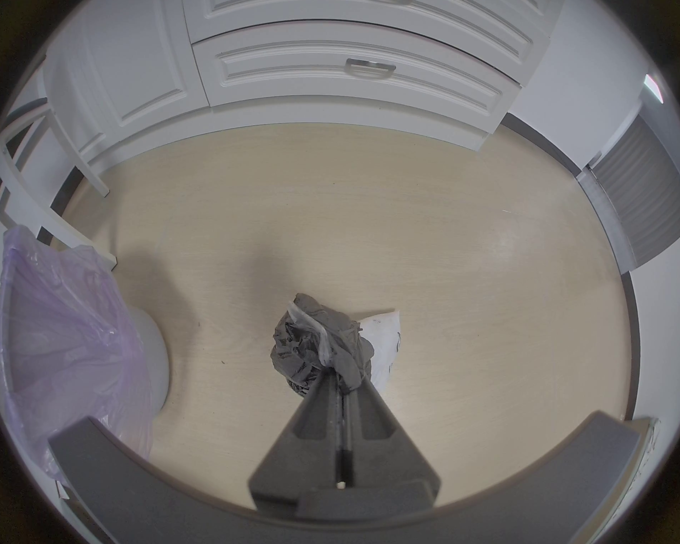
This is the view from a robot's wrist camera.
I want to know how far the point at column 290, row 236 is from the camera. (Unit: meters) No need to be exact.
0.28 m
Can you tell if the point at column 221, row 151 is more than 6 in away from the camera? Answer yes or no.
yes
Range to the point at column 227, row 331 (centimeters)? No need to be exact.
22 cm
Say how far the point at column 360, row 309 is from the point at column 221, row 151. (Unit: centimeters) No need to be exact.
48 cm
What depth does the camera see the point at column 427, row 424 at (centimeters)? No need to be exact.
20 cm
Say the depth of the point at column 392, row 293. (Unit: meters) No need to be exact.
0.26 m
